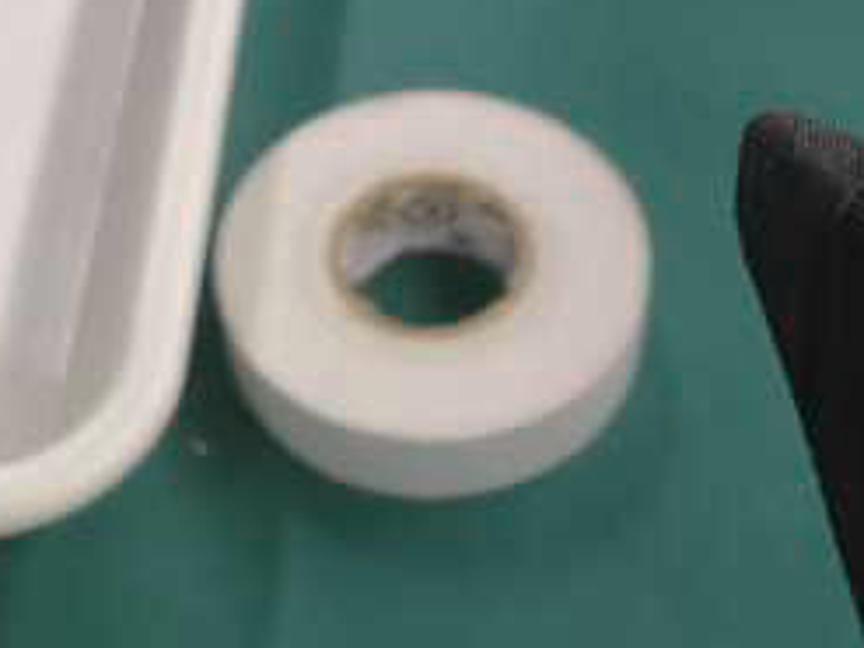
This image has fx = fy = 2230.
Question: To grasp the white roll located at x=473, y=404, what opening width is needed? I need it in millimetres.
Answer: around 74 mm

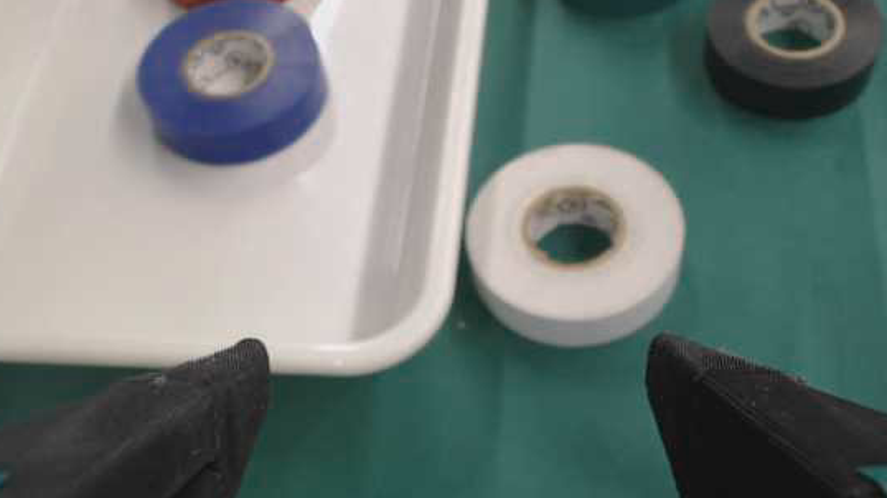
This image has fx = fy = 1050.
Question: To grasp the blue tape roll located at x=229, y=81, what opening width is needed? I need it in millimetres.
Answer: around 71 mm

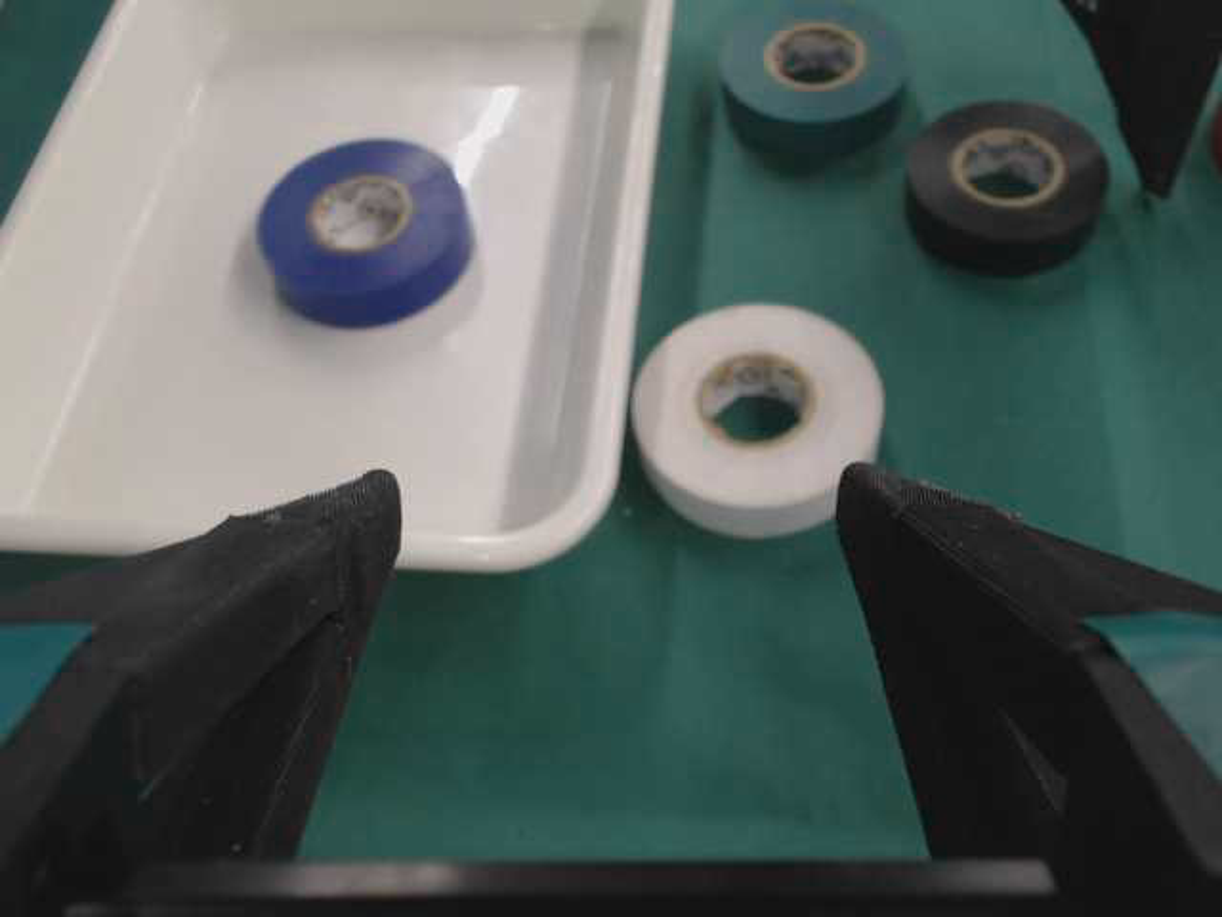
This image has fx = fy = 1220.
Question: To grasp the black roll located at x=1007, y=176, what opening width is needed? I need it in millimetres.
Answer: around 65 mm

